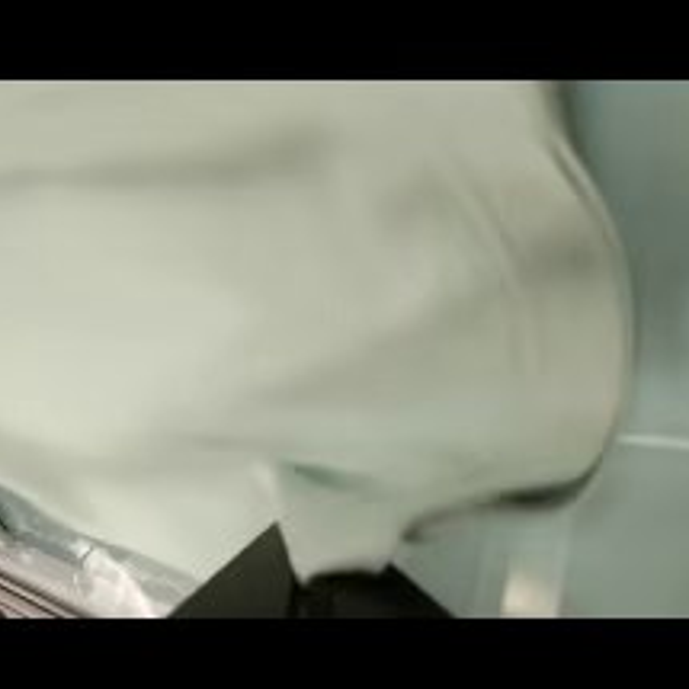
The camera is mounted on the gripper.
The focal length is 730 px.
At what distance from the camera does the point at 597,280 appear?
Options: 7.0 cm | 15.4 cm
=> 15.4 cm
If I'm looking through this camera, how far away is the point at 671,539?
Options: 12.0 cm | 17.8 cm | 26.4 cm
=> 17.8 cm
The point at 440,411 or the point at 556,277, farther from camera?
Options: the point at 556,277 | the point at 440,411
=> the point at 440,411
The point at 671,488 is how far from the camera?
Options: 30.1 cm | 17.0 cm
=> 17.0 cm
Checking: how far is the point at 556,277 from the point at 597,280?
=> 0.9 cm
Estimate how far from the lens the point at 501,302 is.
Options: 17.0 cm | 28.3 cm
=> 17.0 cm
If I'm looking through this camera, how far away is the point at 610,421?
Options: 17.0 cm | 30.0 cm | 52.8 cm | 93.1 cm
=> 17.0 cm
The point at 671,488 from the point at 440,411, distance?
Options: 1.2 cm | 2.7 cm | 0.6 cm | 5.8 cm
=> 5.8 cm
